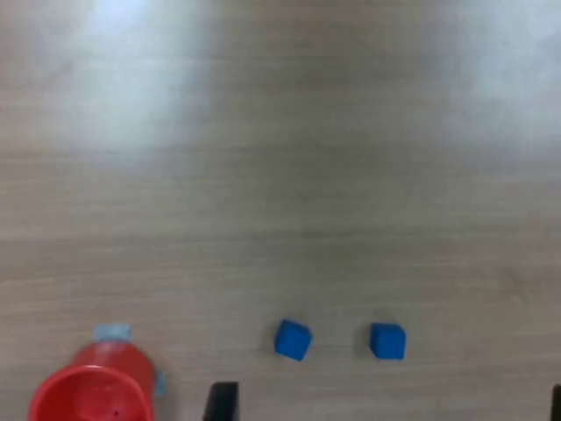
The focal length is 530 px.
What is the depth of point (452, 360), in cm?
52.5
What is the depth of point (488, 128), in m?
0.496
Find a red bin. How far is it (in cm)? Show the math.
Location: (90, 396)
Endpoints: (46, 379), (154, 379)
Apparent span = 154 − 46 = 108 px
Actual span ≈ 9.0 cm
Depth = focal length × actual span ÷ apparent span = 530 × 9.0 ÷ 108 = 44.2 cm
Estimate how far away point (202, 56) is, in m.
0.462
